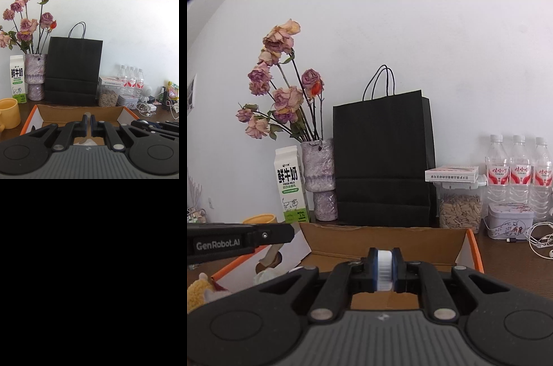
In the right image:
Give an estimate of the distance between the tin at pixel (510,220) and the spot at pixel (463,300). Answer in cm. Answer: The distance is about 40.0 cm.
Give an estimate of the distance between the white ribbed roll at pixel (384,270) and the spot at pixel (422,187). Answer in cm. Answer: The distance is about 37.8 cm.
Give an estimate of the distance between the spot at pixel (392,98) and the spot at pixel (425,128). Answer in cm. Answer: The distance is about 11.0 cm.
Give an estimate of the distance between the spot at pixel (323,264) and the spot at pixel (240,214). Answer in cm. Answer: The distance is about 98.8 cm.
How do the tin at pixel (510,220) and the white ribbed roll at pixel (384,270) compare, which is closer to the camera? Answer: The white ribbed roll is in front.
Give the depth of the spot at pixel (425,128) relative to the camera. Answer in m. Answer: I'd estimate 0.438 m.
